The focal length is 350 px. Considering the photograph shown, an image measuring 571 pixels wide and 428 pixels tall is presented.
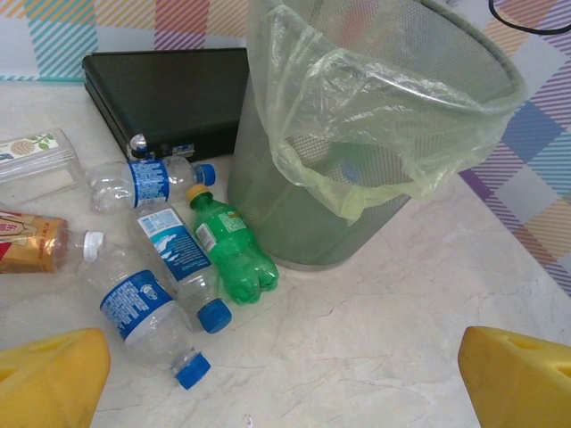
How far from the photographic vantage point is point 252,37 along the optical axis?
287 mm

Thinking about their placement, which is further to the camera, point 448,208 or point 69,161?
point 448,208

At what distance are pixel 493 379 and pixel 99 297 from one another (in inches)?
12.95

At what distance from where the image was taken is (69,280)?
1.197ft

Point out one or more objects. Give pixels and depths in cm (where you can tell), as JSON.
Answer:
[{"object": "clear lidded box", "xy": [36, 160]}, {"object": "flat black case", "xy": [170, 89], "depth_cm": 50.7}]

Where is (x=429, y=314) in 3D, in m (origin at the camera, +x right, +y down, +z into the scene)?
(0.206, 0.137, 0.481)

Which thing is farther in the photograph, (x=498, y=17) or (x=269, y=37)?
(x=498, y=17)

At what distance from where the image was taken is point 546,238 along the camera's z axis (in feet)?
2.245

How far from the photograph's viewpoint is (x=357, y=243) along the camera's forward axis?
17.29 inches

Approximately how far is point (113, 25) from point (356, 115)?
487mm

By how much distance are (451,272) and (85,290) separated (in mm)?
506

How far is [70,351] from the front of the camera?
77 millimetres

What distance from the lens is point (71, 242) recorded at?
34.9cm

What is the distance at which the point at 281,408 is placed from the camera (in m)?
0.350

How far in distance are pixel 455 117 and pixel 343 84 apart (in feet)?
0.284

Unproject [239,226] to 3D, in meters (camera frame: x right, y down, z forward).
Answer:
(-0.047, 0.012, 0.403)

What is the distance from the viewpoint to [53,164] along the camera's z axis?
391mm

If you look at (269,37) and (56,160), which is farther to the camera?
(56,160)
